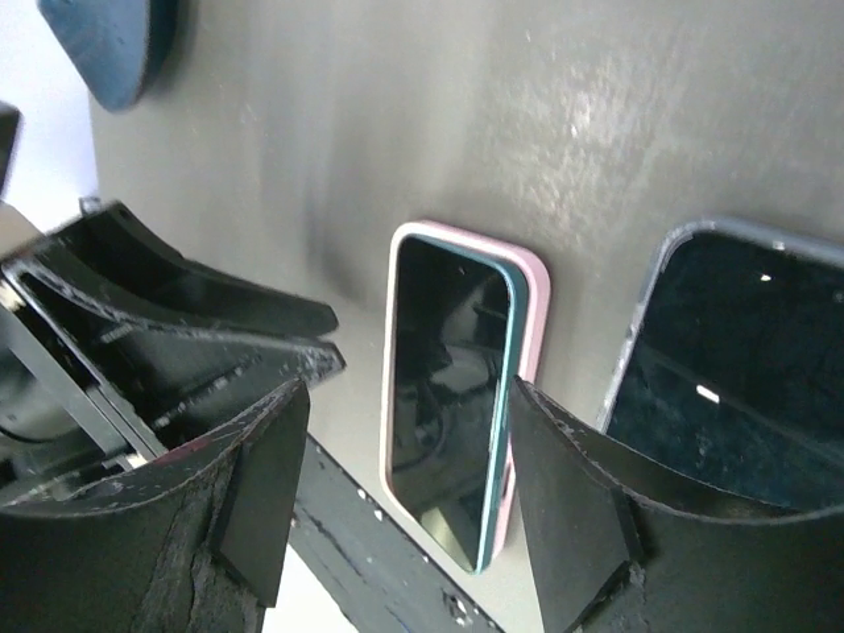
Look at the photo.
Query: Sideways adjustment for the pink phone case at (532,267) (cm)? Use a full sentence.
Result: The side offset from the fingertips to the pink phone case at (532,267) works out to 4.3 centimeters right.
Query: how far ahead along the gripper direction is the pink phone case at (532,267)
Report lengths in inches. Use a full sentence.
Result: Ignoring sideways offset, the pink phone case at (532,267) is ahead of the fingertips along the gripper's pointing direction by 2.0 inches.
